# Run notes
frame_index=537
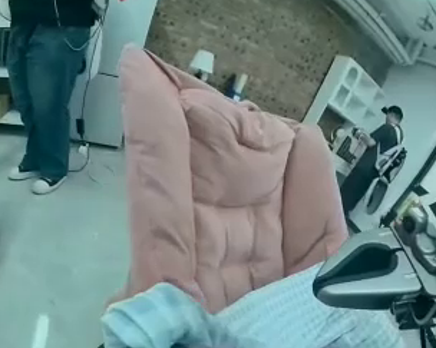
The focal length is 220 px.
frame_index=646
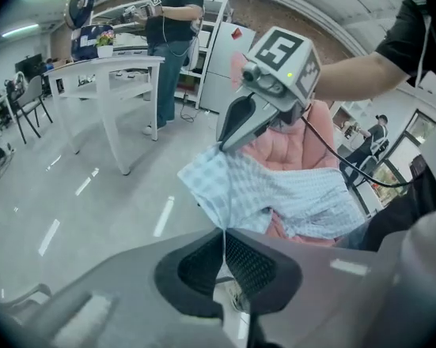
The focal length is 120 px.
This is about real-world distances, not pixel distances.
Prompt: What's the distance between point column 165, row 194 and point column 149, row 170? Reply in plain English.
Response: Straight-line distance, point column 165, row 194 to point column 149, row 170: 27.9 centimetres.

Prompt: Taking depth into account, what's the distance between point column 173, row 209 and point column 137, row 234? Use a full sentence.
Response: Point column 173, row 209 and point column 137, row 234 sit about 27.7 centimetres from each other.

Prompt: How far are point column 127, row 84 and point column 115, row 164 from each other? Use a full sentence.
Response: Between point column 127, row 84 and point column 115, row 164, the distance is 64.9 centimetres.

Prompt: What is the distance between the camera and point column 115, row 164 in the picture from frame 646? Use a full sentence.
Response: Point column 115, row 164 in the picture from frame 646 sits 82.9 centimetres from the camera.

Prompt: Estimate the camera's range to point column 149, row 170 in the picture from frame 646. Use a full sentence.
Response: The camera's distance to point column 149, row 170 in the picture from frame 646 comes out to 90.7 centimetres.

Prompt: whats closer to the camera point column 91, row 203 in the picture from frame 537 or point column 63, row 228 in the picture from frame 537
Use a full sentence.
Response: Of point column 91, row 203 in the picture from frame 537 and point column 63, row 228 in the picture from frame 537, nearest the camera position is point column 63, row 228 in the picture from frame 537.

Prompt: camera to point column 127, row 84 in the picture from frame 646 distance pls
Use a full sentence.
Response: As far as I can tell, point column 127, row 84 in the picture from frame 646 is 59.4 centimetres from the camera.

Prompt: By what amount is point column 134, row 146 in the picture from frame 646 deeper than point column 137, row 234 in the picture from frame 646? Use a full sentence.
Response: Compared with point column 137, row 234 in the picture from frame 646, point column 134, row 146 in the picture from frame 646 is farther from the lens by 42.6 centimetres.

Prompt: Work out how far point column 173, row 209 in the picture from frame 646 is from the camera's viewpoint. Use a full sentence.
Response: Point column 173, row 209 in the picture from frame 646 appears at a camera distance of 76.8 centimetres.

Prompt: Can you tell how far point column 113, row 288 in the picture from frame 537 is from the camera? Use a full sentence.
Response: Relative to the camera, point column 113, row 288 in the picture from frame 537 sits at a depth of 75.7 centimetres.

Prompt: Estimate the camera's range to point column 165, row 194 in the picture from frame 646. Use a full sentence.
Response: Measured from the camera, point column 165, row 194 in the picture from frame 646 is 81.7 centimetres away.

